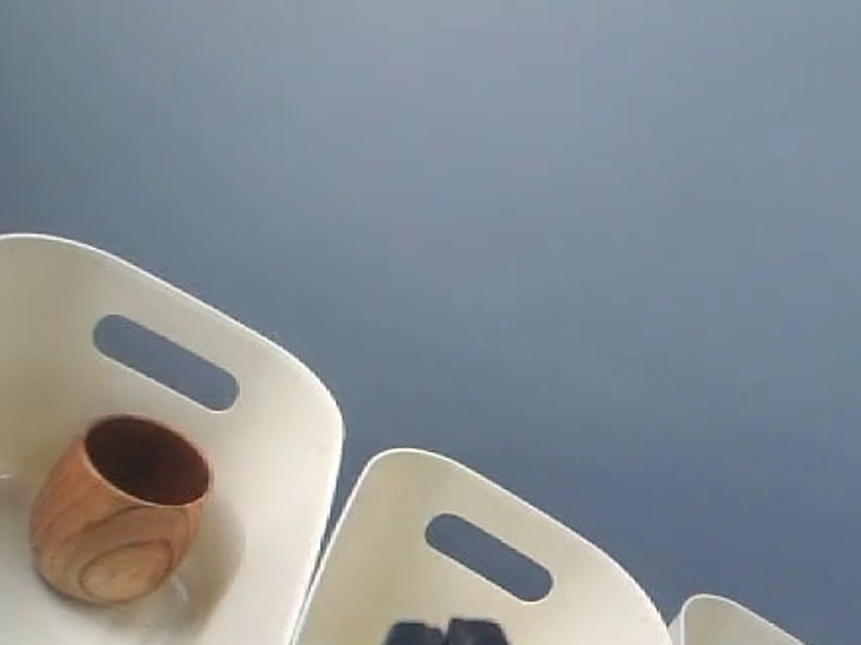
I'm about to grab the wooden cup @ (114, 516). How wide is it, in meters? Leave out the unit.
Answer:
0.070
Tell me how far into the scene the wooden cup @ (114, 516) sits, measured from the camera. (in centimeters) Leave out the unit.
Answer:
43.7
